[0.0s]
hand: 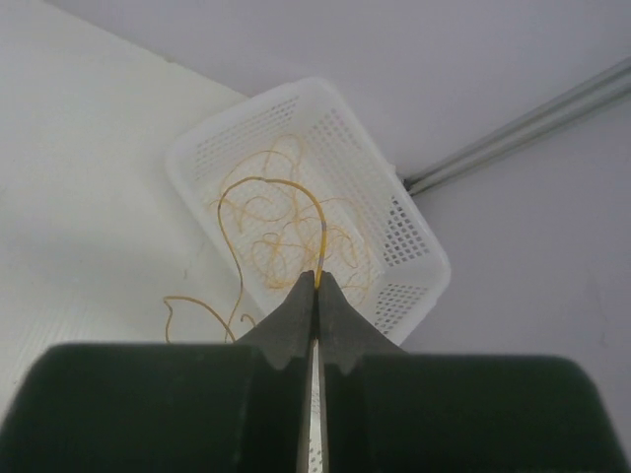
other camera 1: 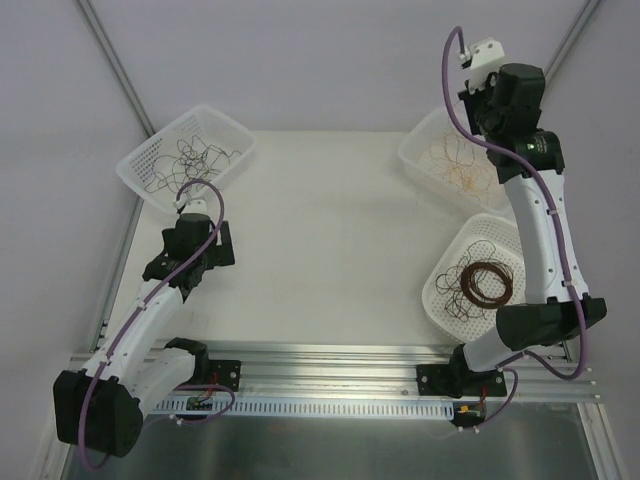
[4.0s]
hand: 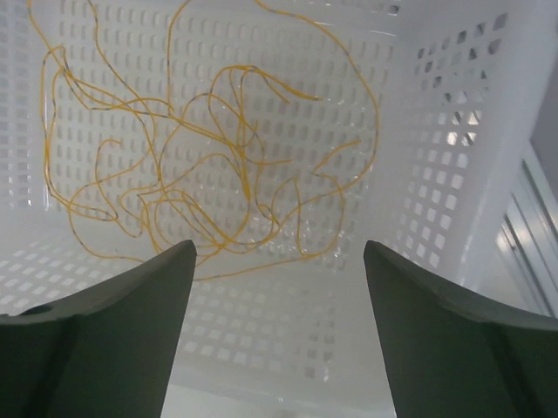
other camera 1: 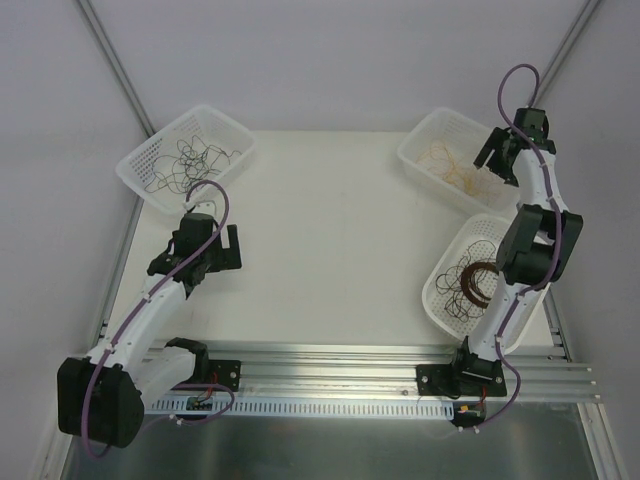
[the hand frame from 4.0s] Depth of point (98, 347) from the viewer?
Close to 72mm.

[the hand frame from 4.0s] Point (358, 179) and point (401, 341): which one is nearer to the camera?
It looks like point (401, 341) is nearer.

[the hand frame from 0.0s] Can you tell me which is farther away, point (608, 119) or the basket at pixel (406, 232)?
My answer is the basket at pixel (406, 232).

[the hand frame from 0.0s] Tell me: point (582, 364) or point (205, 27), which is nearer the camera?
Point (582, 364).

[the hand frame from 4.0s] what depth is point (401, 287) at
About 102mm.

